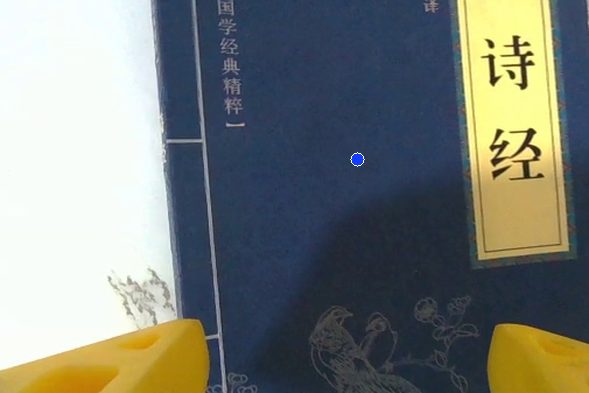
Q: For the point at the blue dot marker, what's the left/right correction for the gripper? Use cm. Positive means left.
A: -0.2
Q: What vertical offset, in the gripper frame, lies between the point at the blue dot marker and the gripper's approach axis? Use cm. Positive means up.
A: +2.1
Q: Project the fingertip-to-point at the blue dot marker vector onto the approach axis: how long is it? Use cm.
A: 4.7
